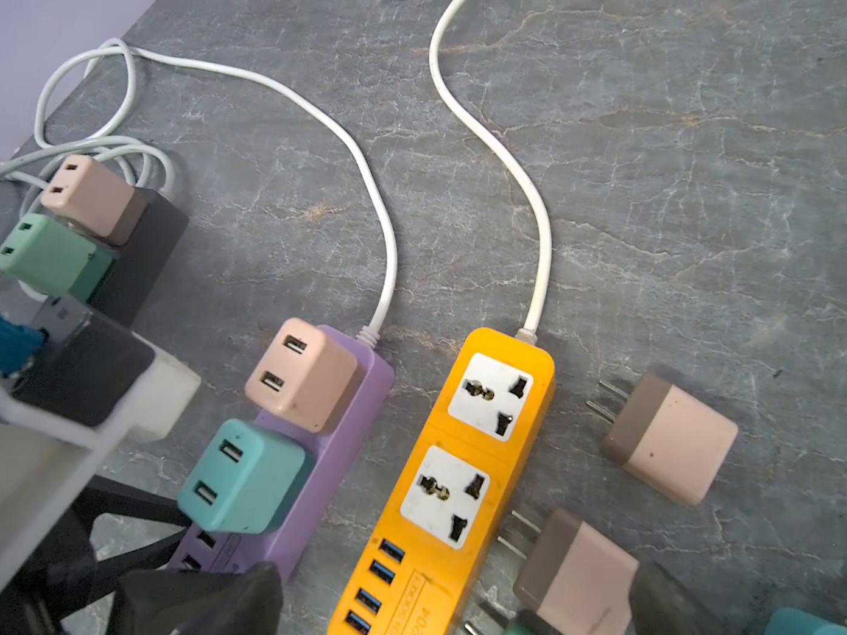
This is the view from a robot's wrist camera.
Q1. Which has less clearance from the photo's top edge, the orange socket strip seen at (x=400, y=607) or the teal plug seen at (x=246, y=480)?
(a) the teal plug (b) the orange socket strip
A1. (a) the teal plug

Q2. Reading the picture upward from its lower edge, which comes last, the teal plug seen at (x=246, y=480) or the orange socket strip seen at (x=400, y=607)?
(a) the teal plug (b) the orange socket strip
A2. (a) the teal plug

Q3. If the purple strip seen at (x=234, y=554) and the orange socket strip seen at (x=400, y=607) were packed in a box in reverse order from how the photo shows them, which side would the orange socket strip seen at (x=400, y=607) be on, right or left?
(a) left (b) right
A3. (a) left

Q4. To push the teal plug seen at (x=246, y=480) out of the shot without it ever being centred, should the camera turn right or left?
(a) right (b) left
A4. (a) right

